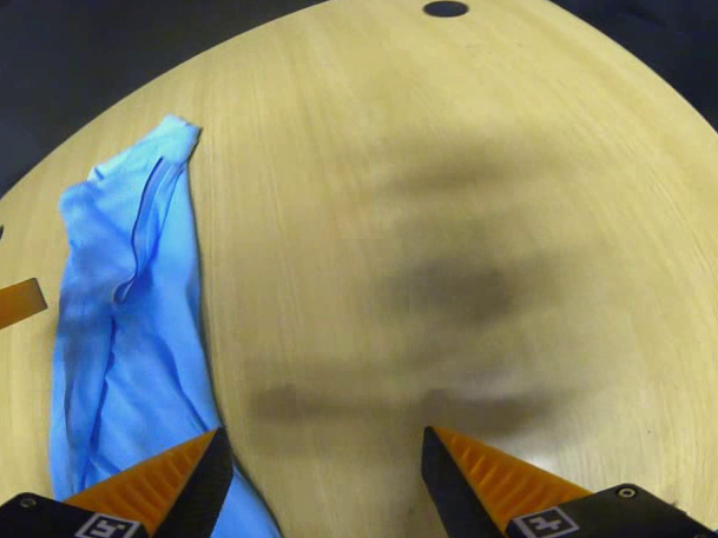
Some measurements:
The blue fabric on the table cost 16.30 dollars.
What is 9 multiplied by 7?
9 multiplied by 7 is 63.
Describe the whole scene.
A piece of blue fabric lies folded on the left side of a light wooden table with a curved edge. Two black and orange gripper fingers reach in from the bottom of the view. The area beyond the table is dark.
the spot at pixel (x=488, y=51) or the spot at pixel (x=334, y=429) nearer to camera
spot at pixel (x=334, y=429)
How much is the distance from the shirt @ (x=126, y=314) to the spot at pixel (x=334, y=429) in m? Just the number.
0.202
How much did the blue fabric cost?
16.30 dollars.
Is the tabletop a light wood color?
Yes, the tabletop is a light wood color.
